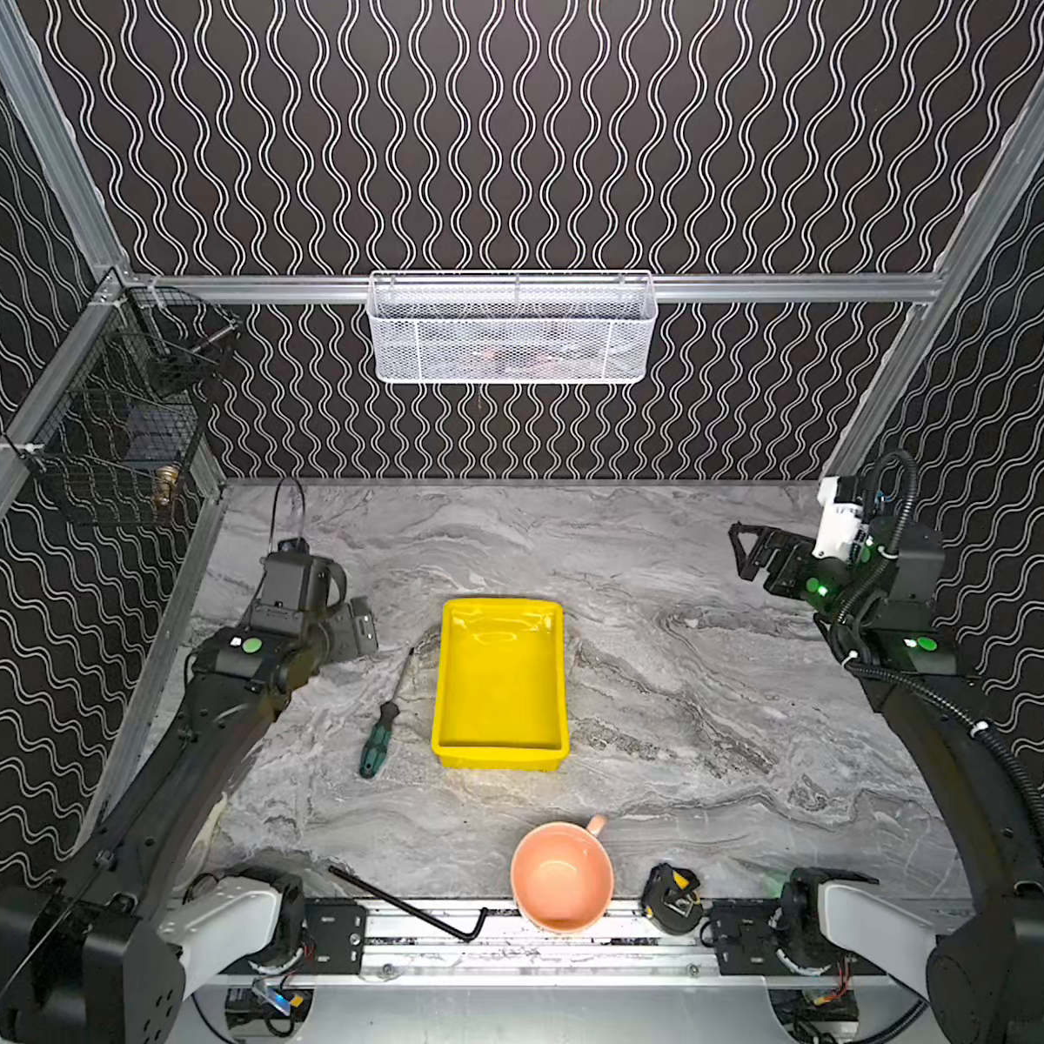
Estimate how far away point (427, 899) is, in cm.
79.5
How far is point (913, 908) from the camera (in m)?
0.56
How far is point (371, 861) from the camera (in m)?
0.82
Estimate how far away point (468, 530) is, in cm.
116.2
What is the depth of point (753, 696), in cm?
95.8
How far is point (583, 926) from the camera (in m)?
0.71
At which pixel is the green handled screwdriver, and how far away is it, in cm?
(377, 746), 88.4 cm
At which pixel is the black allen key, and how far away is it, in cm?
(467, 937), 76.3 cm
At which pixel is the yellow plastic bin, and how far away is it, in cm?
(502, 666), 98.4 cm
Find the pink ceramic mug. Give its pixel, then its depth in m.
(563, 871), 0.800 m
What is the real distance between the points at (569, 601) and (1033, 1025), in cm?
72.6
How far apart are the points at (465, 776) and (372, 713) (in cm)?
16.3
